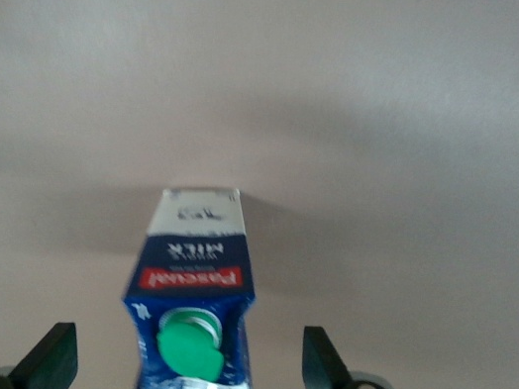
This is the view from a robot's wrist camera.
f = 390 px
tool tip to the carton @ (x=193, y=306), distance please
[A] 0.011 m
[B] 0.020 m
[C] 0.038 m
Answer: [C] 0.038 m
